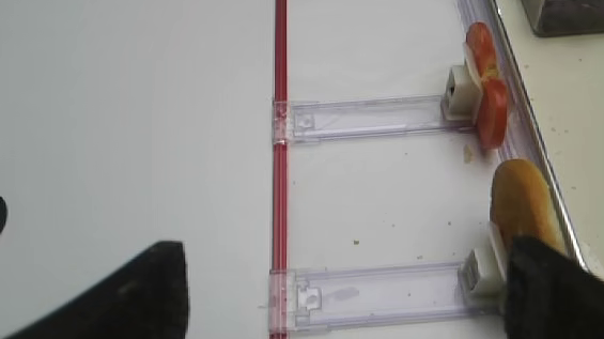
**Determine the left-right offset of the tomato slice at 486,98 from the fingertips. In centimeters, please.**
9.2cm to the right

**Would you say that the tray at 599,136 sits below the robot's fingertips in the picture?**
no

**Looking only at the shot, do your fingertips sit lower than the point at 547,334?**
no

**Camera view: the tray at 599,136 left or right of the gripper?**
right

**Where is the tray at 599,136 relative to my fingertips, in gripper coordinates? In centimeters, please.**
17.9cm to the right, then 5.2cm down, then 24.1cm forward

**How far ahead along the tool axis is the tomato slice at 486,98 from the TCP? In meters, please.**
roughly 0.218m

